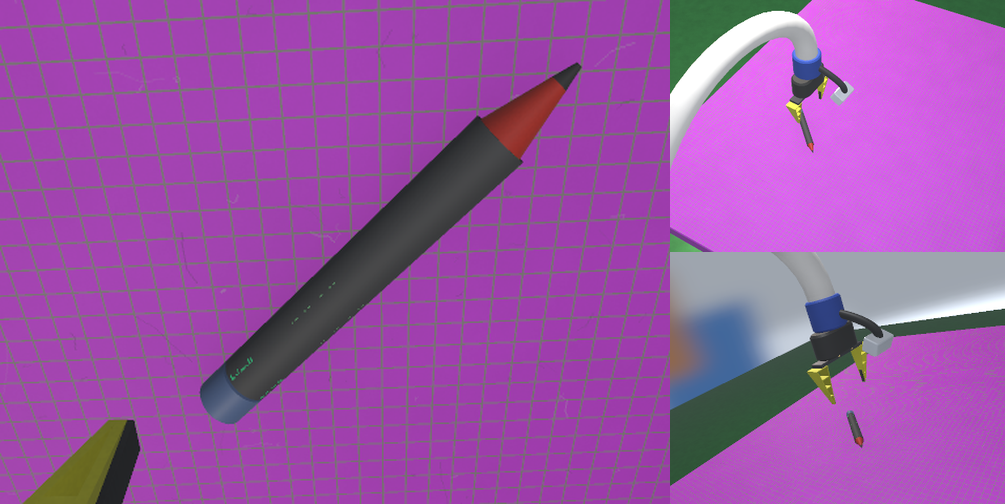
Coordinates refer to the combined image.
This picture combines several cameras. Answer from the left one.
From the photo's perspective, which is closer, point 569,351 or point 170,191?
point 170,191

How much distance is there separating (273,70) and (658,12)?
0.306ft

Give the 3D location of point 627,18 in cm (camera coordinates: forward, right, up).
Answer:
(14.9, 7.0, 5.5)

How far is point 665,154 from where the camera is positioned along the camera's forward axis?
166 mm

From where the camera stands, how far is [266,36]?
150 millimetres

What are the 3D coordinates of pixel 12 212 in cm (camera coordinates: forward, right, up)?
(17.2, -8.9, 1.1)

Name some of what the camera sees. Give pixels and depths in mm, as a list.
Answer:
- marker [384, 248]: 161 mm

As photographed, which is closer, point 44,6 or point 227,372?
point 44,6

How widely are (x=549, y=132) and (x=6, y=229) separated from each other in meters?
0.150

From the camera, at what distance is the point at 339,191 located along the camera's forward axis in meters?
0.170

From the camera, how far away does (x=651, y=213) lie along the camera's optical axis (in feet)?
0.572

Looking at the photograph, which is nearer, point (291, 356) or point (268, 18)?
point (268, 18)

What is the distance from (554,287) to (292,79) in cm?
9.8

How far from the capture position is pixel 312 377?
20.2 cm

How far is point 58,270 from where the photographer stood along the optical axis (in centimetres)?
18.1

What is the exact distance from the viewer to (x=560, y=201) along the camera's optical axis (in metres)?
0.172

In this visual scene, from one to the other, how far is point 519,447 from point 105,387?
5.61 inches

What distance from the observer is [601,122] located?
161 mm
